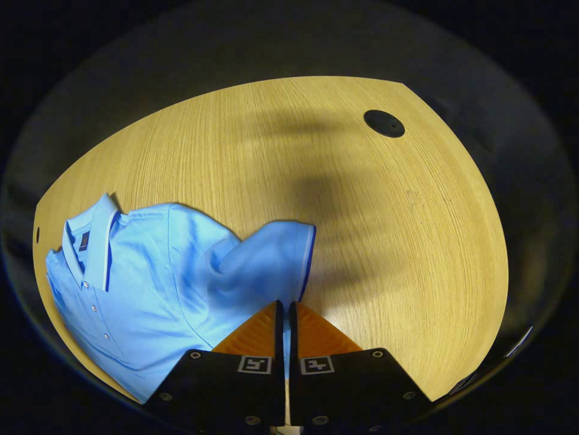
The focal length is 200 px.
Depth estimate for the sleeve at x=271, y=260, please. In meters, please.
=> 0.138 meters, roughly.
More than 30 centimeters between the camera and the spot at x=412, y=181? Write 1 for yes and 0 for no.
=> 0
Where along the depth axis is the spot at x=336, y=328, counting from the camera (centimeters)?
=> It's roughly 9.6 centimeters from the lens.
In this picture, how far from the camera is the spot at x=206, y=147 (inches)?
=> Maybe 7.0 inches.
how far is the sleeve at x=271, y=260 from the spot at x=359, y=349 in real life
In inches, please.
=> About 3.6 inches, straight-line.
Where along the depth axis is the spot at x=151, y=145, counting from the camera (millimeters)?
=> I'd estimate 190 millimeters.
